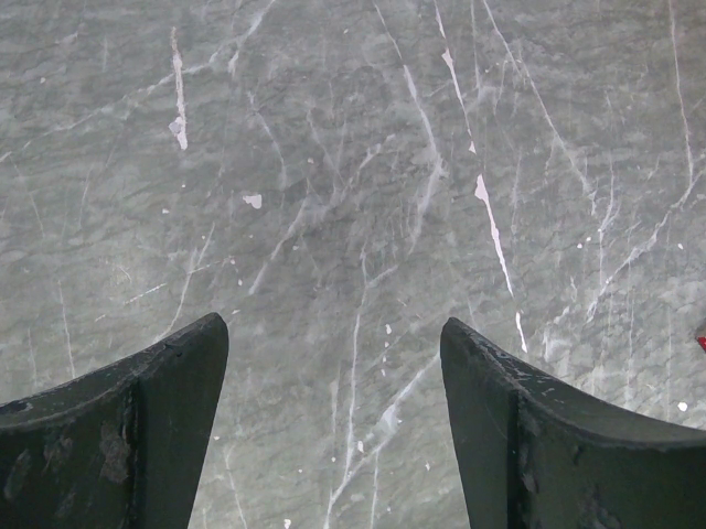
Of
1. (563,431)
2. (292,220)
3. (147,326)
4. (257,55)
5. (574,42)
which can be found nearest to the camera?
(563,431)

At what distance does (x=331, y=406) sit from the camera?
12.86 inches

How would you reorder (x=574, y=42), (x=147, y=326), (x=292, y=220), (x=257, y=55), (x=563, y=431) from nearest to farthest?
(x=563, y=431), (x=147, y=326), (x=292, y=220), (x=257, y=55), (x=574, y=42)

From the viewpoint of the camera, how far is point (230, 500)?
0.304 meters

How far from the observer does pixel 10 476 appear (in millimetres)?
55

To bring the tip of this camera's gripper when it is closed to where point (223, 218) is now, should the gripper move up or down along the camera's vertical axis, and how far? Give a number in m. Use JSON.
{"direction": "up", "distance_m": 0.051}

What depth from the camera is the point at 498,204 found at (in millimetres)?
381

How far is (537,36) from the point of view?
0.425 m

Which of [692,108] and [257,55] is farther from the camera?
[692,108]

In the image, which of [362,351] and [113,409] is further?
[362,351]

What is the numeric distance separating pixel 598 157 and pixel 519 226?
0.103 meters

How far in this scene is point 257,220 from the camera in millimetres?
349

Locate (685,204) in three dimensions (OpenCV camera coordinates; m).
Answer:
(0.287, -0.052, 0.408)

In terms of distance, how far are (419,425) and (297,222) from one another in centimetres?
17.0

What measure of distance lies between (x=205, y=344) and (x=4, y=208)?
0.946 ft

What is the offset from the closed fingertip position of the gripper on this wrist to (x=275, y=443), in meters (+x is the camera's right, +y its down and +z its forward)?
(-0.045, 0.101, 0.166)

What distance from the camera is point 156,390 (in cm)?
9.4

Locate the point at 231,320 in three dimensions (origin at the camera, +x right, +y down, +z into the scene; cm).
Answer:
(-8.4, 3.9, 33.0)

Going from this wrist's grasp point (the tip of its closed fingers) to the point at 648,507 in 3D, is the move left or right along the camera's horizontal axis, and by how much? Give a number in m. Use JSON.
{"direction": "right", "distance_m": 0.038}

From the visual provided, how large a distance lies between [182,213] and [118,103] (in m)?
0.100

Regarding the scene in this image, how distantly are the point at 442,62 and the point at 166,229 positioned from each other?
0.264m

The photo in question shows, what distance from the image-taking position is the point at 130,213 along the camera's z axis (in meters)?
0.336

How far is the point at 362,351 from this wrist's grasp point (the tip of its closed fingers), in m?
0.194

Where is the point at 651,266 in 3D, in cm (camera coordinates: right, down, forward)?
(24.5, 0.1, 38.9)

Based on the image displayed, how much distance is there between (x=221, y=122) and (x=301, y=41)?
98mm

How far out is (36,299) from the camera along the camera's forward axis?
314 mm
